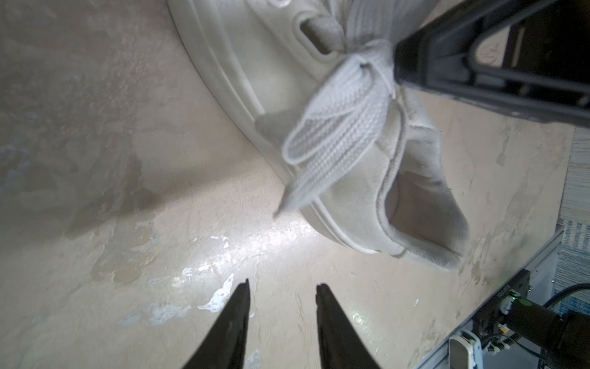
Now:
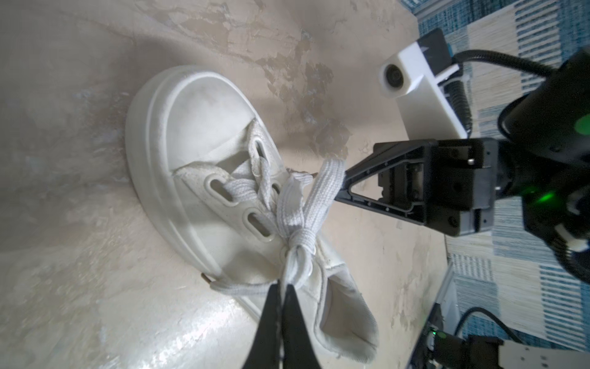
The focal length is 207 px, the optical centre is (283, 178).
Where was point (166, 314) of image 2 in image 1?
[202, 169]
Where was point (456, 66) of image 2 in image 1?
moved
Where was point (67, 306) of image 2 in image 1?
[101, 127]
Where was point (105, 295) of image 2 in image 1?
[138, 128]
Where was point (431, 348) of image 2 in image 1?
[505, 312]
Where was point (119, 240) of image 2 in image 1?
[148, 68]
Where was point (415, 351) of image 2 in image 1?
[481, 309]
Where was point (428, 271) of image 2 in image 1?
[525, 230]
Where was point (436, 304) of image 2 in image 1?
[524, 271]
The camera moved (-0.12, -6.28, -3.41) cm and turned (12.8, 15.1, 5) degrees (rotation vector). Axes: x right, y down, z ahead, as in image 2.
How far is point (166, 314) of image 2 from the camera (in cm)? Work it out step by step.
Match in image 1: (202, 169)
Lens distortion: small, but non-square pixels can throw off triangulation
Depth by eye ≈ 14.9 cm
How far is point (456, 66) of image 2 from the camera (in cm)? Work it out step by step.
Match in image 1: it moved, so can't triangulate
Depth by eye ≈ 16.9 cm
